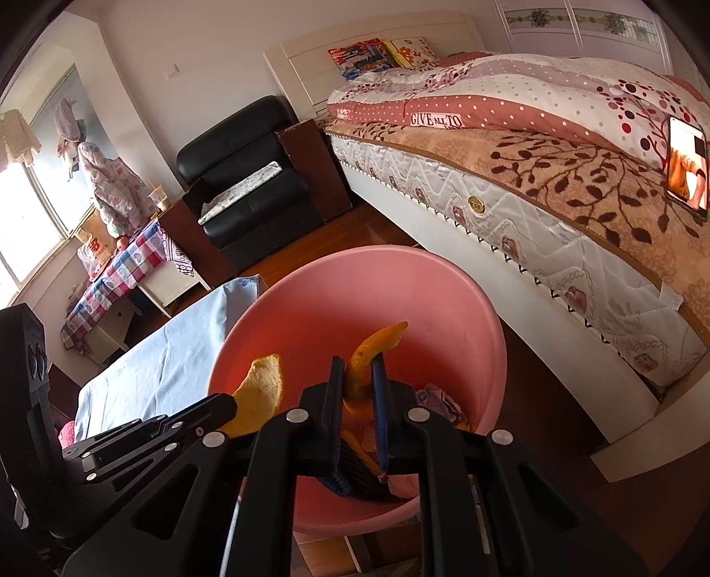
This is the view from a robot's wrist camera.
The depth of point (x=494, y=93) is 33.4 centimetres.
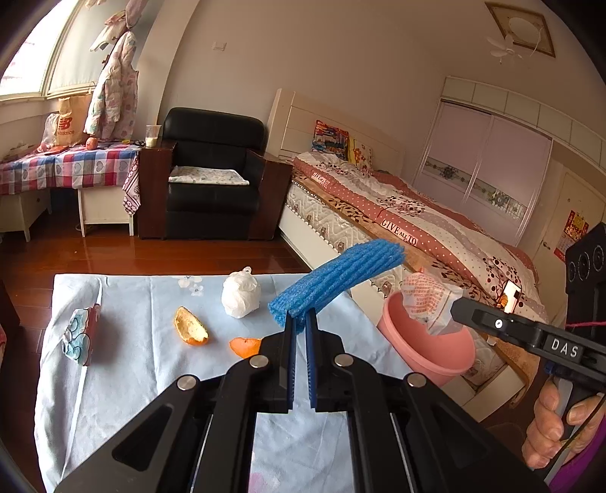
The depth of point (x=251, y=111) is 166.2 centimetres.
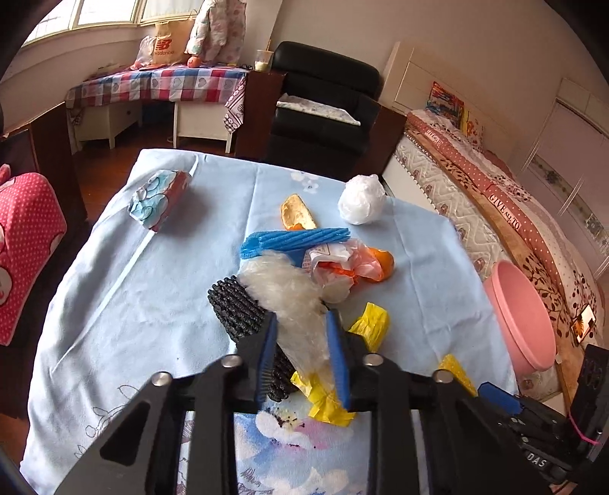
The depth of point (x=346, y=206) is 27.7 centimetres.
